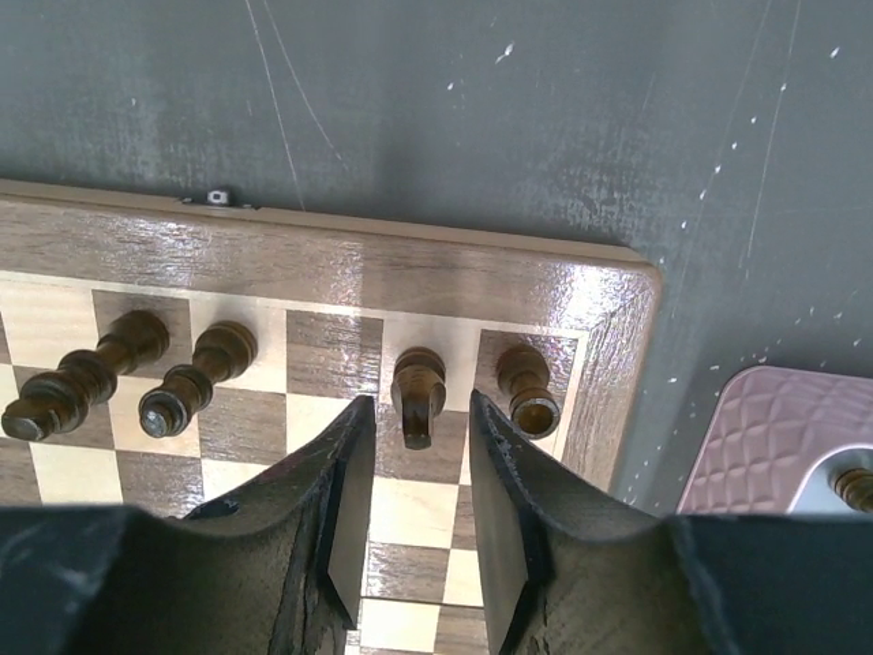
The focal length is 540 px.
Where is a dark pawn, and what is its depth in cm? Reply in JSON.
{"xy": [225, 348], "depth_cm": 15.8}
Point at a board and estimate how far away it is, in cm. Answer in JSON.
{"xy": [334, 292], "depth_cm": 16.5}
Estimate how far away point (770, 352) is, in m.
0.20
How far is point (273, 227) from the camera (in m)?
0.16
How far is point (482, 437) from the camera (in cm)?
11.4
